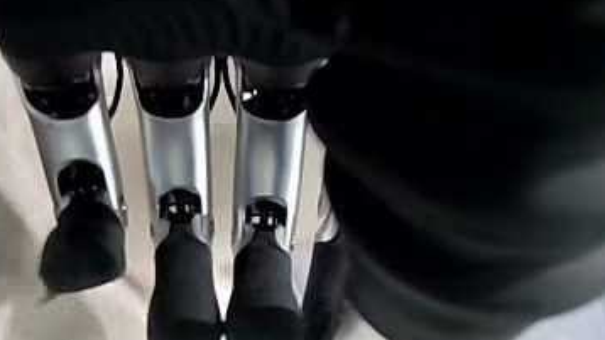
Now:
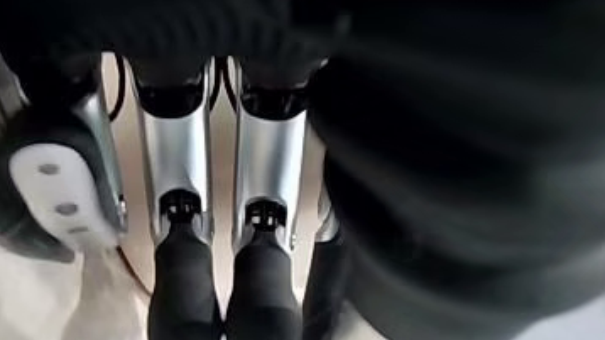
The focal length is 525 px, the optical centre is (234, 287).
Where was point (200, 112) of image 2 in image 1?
on the gripper
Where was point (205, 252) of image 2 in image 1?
on the gripper
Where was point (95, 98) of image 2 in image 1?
on the gripper
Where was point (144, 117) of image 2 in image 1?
on the gripper
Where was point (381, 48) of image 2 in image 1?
on the gripper
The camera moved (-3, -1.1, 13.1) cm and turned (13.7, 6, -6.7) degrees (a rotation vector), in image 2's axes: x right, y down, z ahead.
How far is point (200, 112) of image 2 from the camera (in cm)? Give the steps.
Match in image 1: it moves with the camera, so can't triangulate
Depth by eye ≈ 11.7 cm
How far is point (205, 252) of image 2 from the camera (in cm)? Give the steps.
Match in image 1: it moves with the camera, so can't triangulate
Depth by eye ≈ 13.8 cm
